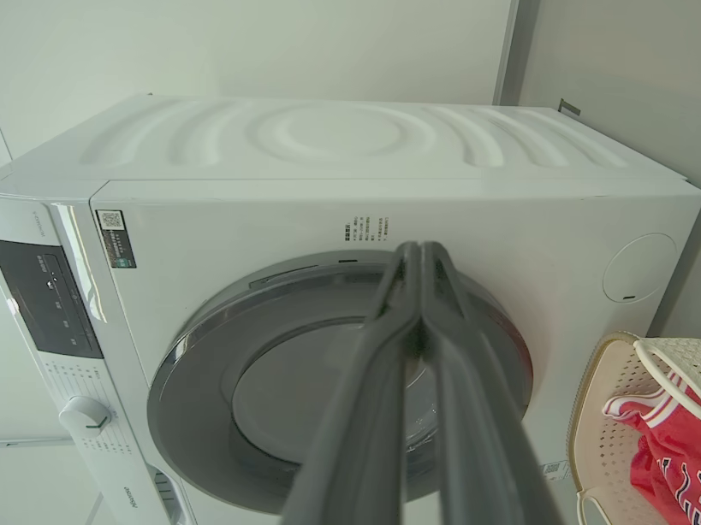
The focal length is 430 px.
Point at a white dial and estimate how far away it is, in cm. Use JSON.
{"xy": [84, 415], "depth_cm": 49.2}
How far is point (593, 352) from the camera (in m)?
0.53
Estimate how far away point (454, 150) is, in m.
0.57
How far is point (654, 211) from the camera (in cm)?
47.5
